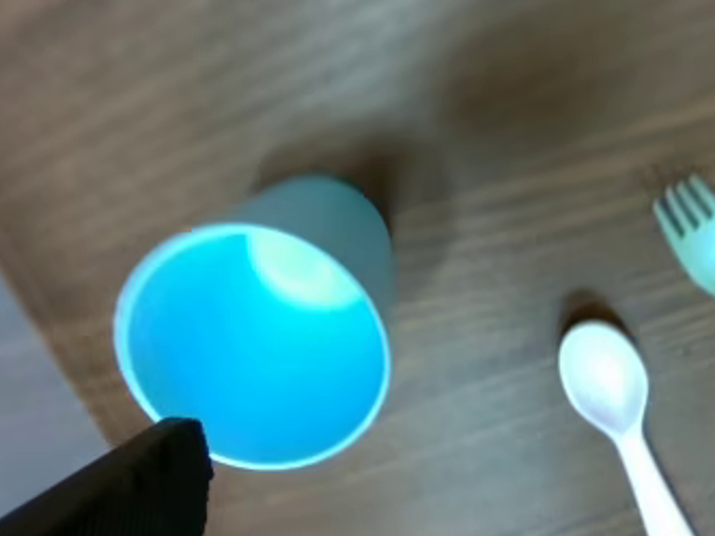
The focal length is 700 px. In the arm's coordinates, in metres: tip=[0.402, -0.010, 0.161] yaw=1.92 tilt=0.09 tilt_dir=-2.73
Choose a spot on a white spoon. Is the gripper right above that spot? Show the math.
White spoon: at (604, 375)
Where the gripper would land: (466, 144)
Error right in the image ≈ 0.054 m
Error up in the image ≈ -0.088 m
Image right, in the arm's axes = (cos(yaw), sin(yaw)) = (cos(1.92), sin(1.92)) = (-0.342, 0.940)
Image up, in the arm's axes = (-sin(yaw), cos(yaw)) = (-0.940, -0.342)
Move = error right × image right + error up × image up = 0.054 × (-0.342, 0.940) + (-0.088) × (-0.940, -0.342) = (0.064, 0.081) m
Target = tip + move = (0.402, -0.010) + (0.064, 0.081) = (0.466, 0.071) m
Distance to move = √(0.064² + 0.081²) = 0.103 m
Lined up (within 0.02 m)? 0.103 ≥ 0.02, so no
